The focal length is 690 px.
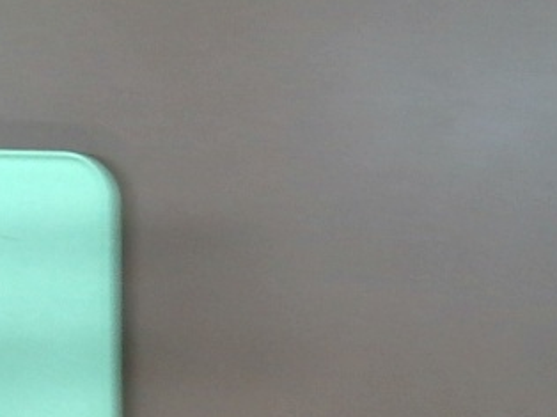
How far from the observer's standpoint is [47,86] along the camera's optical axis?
0.486m

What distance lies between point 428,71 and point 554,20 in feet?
0.297

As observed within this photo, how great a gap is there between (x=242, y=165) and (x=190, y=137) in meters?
0.041

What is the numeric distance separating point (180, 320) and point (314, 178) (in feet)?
0.464

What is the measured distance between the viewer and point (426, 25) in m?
0.479

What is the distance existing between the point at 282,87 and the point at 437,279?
17.4cm

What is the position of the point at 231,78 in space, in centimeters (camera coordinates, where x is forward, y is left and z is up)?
(48.3, 3.3, 8.8)

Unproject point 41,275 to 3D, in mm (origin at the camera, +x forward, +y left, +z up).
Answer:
(491, 171, -49)

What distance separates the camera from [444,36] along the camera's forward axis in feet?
1.572

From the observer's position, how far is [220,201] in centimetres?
48.9

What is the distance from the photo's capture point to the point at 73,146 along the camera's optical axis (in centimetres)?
48.8

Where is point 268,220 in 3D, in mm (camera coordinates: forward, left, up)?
(490, 7, -10)

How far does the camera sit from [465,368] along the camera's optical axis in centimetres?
49.5

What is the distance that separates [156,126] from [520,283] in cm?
28.1

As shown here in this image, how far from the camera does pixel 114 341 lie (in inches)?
19.45

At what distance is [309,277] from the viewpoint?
49.2cm

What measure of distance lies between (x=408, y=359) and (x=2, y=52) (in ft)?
1.183

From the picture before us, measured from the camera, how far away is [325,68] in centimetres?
48.2
